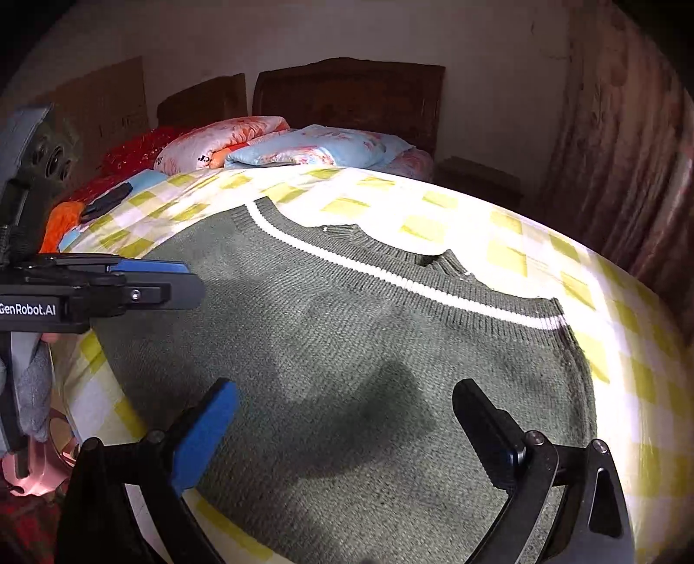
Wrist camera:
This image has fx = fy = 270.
| the point at [303, 252] depth estimate | 24.8 cm. |
| the point at [321, 217] distance from lens | 33.8 cm. |
| the point at [382, 135] observed depth | 122.9 cm. |
| the point at [232, 108] observed depth | 180.4 cm. |
| farther of the point at [439, 217] and the point at [178, 114] | The point at [178, 114]. |
| range to the point at [282, 477] | 10.9 cm. |
